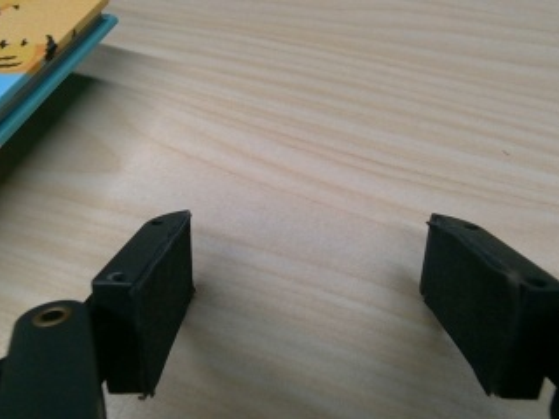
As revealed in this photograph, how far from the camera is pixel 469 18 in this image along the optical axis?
17.1 cm

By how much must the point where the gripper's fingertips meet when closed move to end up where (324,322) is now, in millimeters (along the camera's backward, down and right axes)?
(12, 23, 6)

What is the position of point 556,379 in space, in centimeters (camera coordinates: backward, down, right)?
(-6.3, 2.8, 4.5)

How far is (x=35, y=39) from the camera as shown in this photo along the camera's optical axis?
0.364ft

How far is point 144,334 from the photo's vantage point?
0.058 m

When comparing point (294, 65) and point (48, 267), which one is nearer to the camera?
point (48, 267)

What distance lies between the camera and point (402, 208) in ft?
0.392

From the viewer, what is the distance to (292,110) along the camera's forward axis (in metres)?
0.140

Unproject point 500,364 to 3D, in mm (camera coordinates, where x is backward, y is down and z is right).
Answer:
(-67, 27, 38)

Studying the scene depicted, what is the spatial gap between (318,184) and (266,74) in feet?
0.182

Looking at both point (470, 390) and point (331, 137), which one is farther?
point (331, 137)

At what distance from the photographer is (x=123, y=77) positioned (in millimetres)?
148

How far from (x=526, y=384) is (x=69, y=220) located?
122 mm

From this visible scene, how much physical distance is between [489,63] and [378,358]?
0.423 feet

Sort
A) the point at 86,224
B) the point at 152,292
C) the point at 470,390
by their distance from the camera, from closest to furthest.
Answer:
the point at 152,292, the point at 470,390, the point at 86,224

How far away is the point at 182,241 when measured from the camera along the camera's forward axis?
0.079 metres

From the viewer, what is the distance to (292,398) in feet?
0.300

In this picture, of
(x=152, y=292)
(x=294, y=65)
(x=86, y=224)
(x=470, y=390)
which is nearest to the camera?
(x=152, y=292)

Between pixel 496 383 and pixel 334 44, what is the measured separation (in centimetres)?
13.8

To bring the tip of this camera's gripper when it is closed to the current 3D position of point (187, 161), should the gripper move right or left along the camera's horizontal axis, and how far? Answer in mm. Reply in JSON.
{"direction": "left", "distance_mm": 37}

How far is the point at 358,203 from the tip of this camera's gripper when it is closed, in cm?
2.2

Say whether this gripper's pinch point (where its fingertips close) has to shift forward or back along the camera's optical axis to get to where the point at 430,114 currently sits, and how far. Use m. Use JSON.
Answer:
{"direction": "forward", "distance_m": 0.028}

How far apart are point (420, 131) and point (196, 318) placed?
98 mm

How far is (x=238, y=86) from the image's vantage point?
0.146m

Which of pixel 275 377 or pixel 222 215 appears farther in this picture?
pixel 222 215

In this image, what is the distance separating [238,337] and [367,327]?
34 mm

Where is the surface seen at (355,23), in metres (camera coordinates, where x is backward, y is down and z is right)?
(-0.168, -0.082, 0.033)
